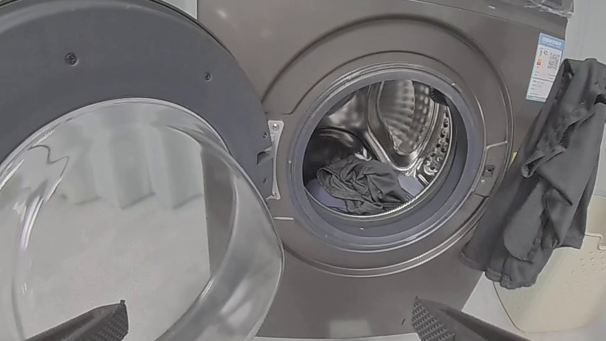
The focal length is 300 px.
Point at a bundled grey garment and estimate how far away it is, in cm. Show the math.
Pixel: (367, 186)
Edges: (335, 198), (395, 170)
Size in the image = sqrt((395 - 335)^2 + (198 - 170)^2) = 66 px
Real size ≈ 14.5 cm
Depth = focal length * real size / size in the image = 300 * 14.5 / 66 = 65.9 cm
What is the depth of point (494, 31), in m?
0.37
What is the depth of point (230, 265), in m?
0.37
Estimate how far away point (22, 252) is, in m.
0.18
